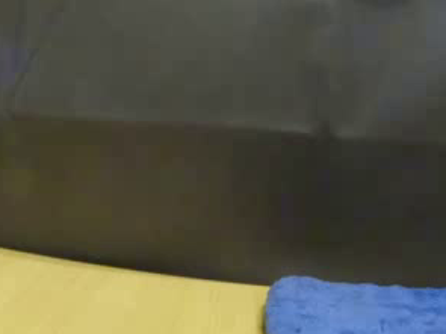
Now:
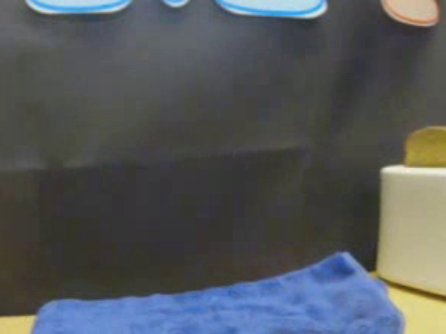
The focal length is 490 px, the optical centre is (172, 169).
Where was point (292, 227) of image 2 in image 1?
out of view
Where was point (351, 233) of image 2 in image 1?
out of view
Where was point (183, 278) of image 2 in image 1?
[420, 272]
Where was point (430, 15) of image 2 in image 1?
out of view
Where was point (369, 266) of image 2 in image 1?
out of view
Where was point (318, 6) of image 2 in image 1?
out of view
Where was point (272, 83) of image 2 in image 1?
out of view
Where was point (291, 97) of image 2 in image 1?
out of view
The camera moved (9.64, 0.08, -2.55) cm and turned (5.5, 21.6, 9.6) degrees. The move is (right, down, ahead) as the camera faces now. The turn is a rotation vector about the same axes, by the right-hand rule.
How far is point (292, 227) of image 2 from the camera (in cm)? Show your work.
Same point in image 1: out of view, so can't triangulate
Depth ≈ 64.4 cm
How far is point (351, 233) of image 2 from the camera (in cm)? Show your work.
Same point in image 1: out of view, so can't triangulate
Depth ≈ 66.7 cm
